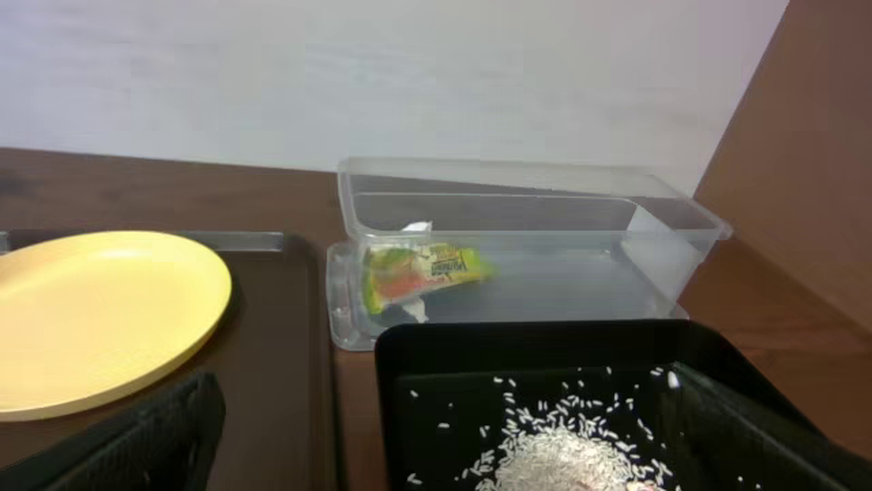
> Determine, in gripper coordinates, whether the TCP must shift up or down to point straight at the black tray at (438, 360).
down
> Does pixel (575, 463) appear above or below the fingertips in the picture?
below
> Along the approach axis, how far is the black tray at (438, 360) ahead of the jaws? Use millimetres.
179 millimetres
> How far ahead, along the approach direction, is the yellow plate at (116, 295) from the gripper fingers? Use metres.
0.215 metres
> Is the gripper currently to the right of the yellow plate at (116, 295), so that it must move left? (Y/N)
Y
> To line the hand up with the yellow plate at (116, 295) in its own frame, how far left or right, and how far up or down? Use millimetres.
left by 243 millimetres / down by 104 millimetres
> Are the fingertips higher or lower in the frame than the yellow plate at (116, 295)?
lower
